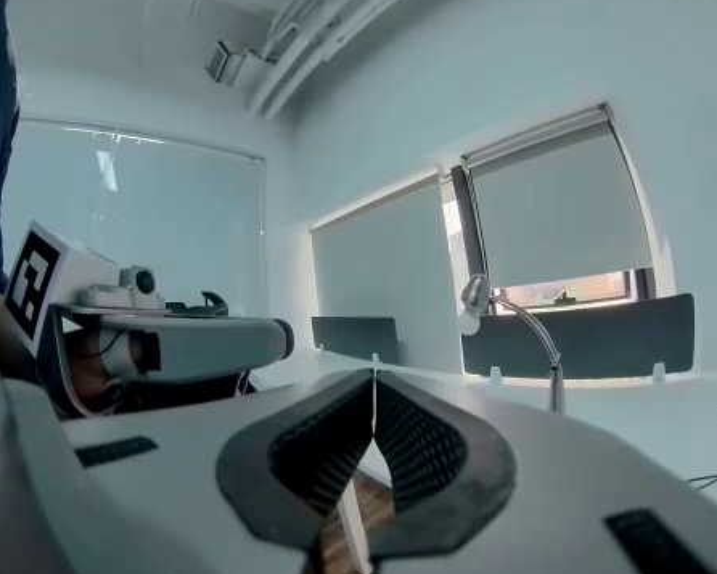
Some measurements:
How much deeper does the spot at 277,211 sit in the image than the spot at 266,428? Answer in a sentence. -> I'd say 6.1 feet.
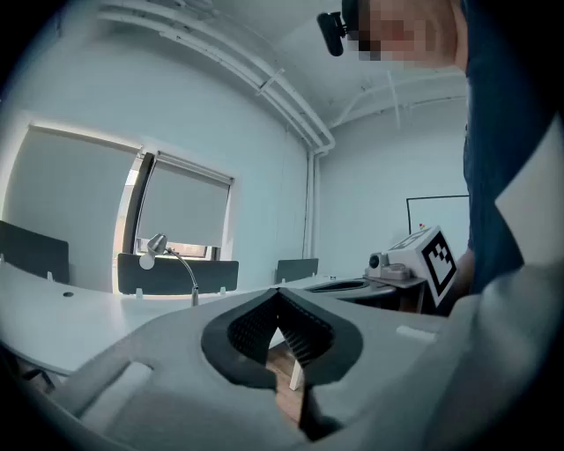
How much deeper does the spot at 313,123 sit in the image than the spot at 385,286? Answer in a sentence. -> I'd say 5.9 feet.
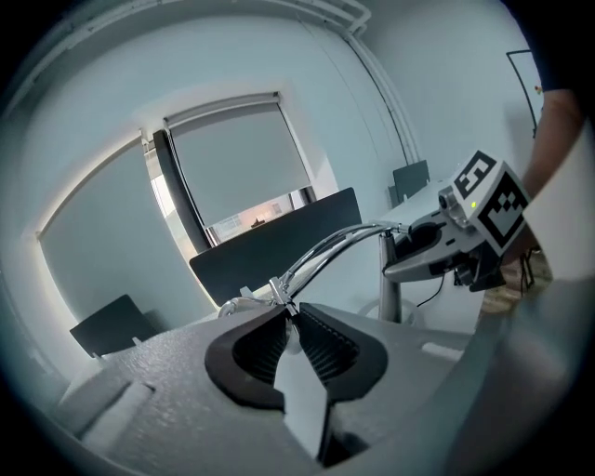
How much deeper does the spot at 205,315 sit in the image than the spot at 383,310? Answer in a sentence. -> I'd say 1.4 feet.
